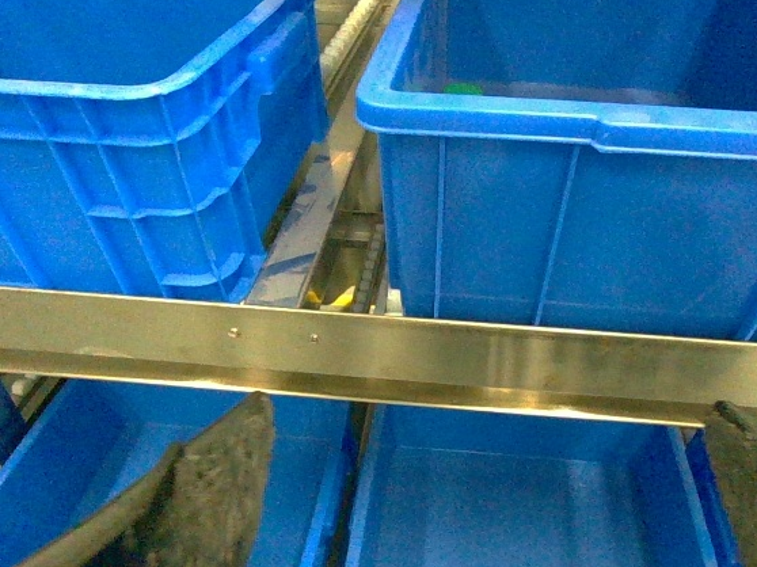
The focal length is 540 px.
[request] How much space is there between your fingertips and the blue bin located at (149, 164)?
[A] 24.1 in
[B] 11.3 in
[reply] B
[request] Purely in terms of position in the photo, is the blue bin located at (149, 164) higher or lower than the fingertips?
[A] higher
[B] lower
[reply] A
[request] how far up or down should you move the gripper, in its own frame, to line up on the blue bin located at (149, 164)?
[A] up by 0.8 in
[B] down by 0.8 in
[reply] B
